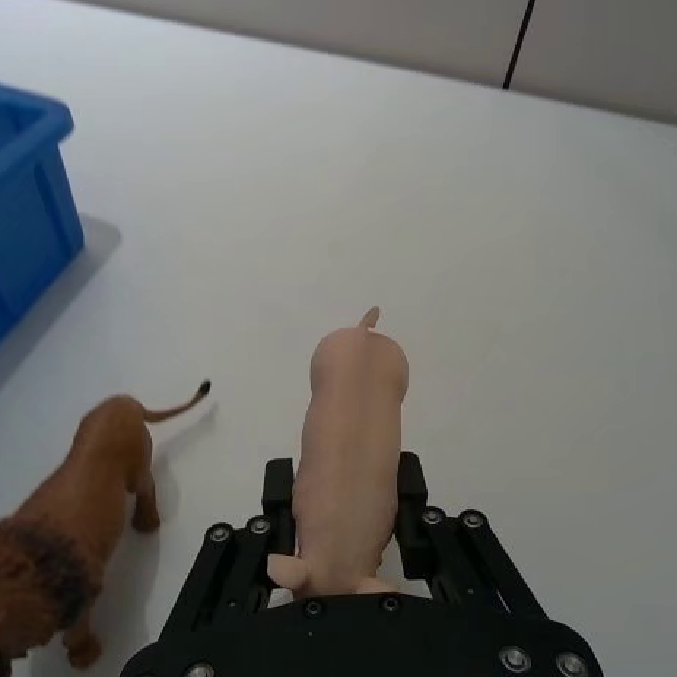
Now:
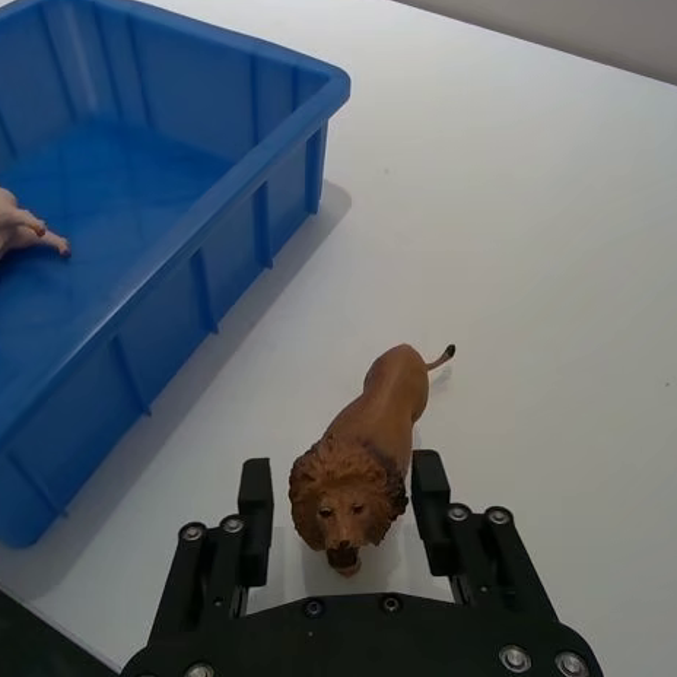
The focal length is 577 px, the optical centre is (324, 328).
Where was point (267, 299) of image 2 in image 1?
[16, 358]
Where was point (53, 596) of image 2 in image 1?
out of view
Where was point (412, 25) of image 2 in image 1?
[203, 45]
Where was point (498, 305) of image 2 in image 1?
[273, 327]
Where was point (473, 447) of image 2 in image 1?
[237, 488]
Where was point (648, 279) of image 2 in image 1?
[430, 277]
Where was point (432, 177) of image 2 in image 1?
[212, 200]
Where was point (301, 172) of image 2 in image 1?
[38, 215]
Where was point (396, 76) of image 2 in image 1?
[182, 99]
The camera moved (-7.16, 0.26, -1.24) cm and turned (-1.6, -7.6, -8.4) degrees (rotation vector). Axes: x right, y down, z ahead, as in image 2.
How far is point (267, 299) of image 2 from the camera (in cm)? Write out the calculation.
In image 1: (16, 358)
Lens distortion: small
With the camera's turn undone = (16, 358) rotated by (1.6, 7.6, 8.4) degrees = (108, 303)
Parallax in x = 108 − 267 = -159 px
Pixels from centre = 108 − 324 = -216 px
Depth = (focal length × move right − pixels from centre × move ahead) ÷ parallax = (577 × (-7.16) − (-216) × (-1.24)) ÷ (-159) = (-4131.32 − 267.84) ÷ (-159) = -4399.16 ÷ (-159) = 27.7 cm
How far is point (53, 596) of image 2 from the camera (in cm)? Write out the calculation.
In image 1: out of view, so can't triangulate
Depth ≈ 18.7 cm
